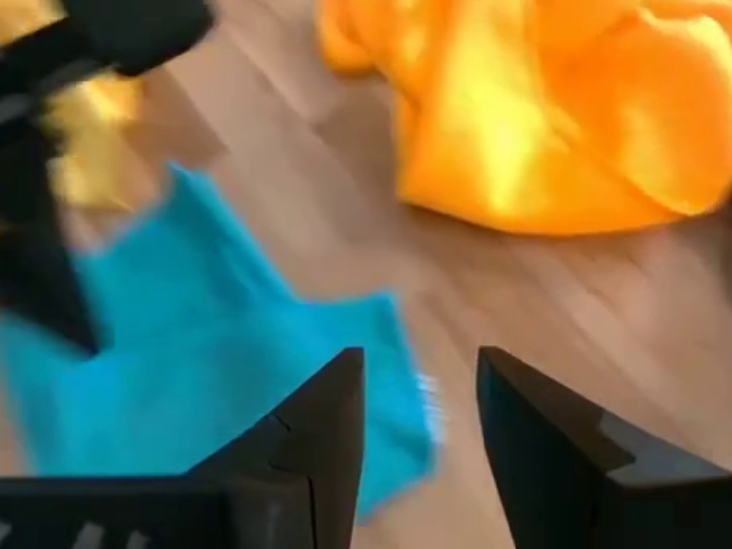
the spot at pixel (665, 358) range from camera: 20.2 cm
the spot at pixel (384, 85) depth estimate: 28.4 cm
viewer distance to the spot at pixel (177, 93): 31.6 cm
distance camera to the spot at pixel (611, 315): 21.2 cm
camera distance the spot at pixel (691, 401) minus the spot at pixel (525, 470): 11.5 cm
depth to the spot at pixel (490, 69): 22.4 cm
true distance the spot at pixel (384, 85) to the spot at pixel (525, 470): 24.6 cm
